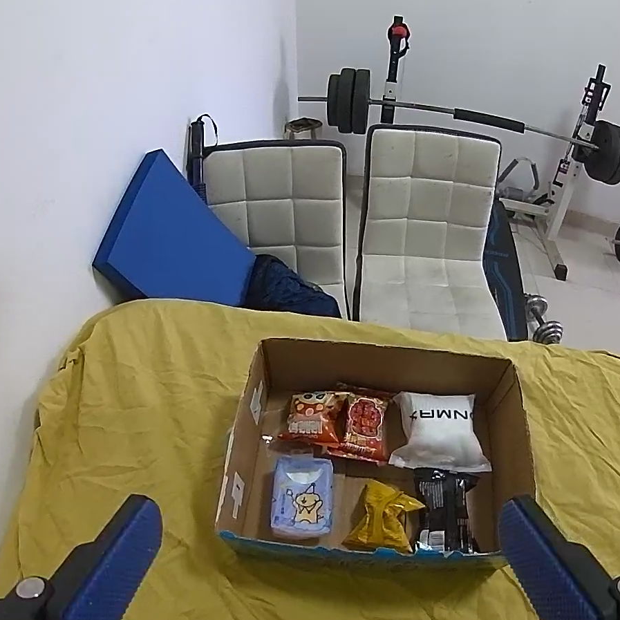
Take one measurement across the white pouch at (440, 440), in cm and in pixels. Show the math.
True size ≈ 9.4 cm
Opposite edges: (439, 469), (442, 395)
Apparent size = √((442 - 439)² + (469 - 395)²) = 74 px
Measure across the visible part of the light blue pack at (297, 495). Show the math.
True size ≈ 7.2 cm
Opposite edges: (271, 495), (332, 497)
Apparent size = √((332 - 271)² + (497 - 495)²) = 61 px
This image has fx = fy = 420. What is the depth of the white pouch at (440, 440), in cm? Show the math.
Depth = focal length · true size / apparent size = 420 · 9.4 / 74 = 53.4 cm
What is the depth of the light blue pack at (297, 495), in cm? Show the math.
Depth = focal length · true size / apparent size = 420 · 7.2 / 61 = 49.6 cm
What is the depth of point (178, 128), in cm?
84.9
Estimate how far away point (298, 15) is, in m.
1.539
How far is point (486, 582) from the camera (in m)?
0.447
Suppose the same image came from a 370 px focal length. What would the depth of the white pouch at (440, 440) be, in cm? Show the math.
Depth = focal length · true size / apparent size = 370 · 9.4 / 74 = 47.0 cm
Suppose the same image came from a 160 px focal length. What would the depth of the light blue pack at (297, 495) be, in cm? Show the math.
Depth = focal length · true size / apparent size = 160 · 7.2 / 61 = 18.9 cm
